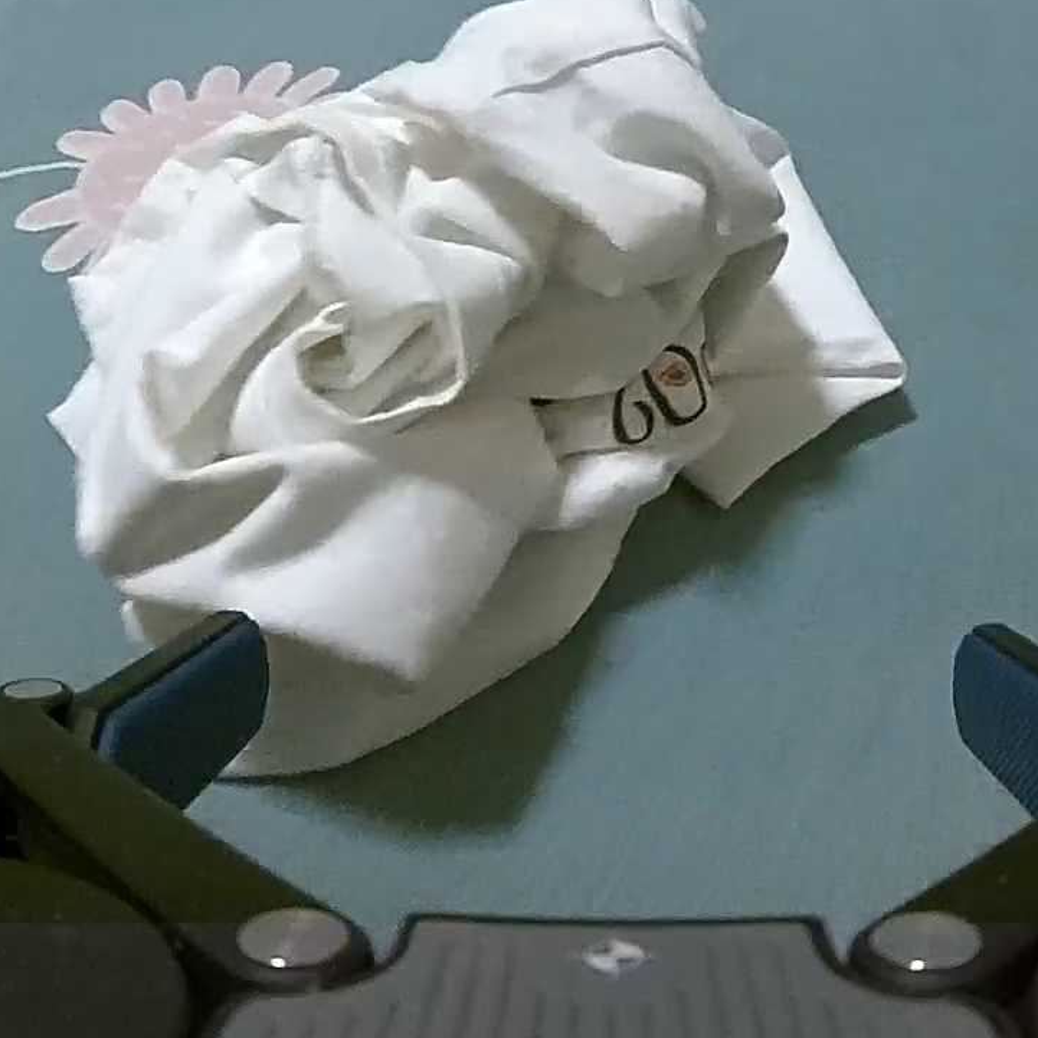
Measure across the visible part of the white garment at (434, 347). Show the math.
Actual size: about 14.0 cm
Opposite edges: (287, 114), (592, 597)
Size in pixels = sqrt((592 - 287)^2 + (597 - 114)^2) = 571 px
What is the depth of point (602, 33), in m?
0.221
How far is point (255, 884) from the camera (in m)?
0.065
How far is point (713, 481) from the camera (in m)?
0.277
